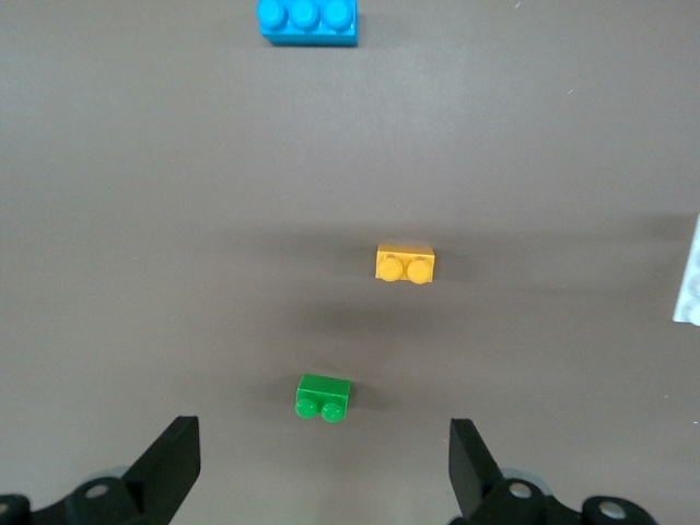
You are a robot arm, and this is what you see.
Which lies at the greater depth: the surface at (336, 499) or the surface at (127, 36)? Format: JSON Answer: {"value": "surface at (336, 499)"}
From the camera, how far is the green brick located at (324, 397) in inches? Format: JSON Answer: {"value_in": 20.2}
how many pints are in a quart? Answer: two pints
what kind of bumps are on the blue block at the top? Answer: round raised studs
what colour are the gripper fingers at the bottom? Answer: the gripper fingers are black.
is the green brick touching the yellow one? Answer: no, they're apart
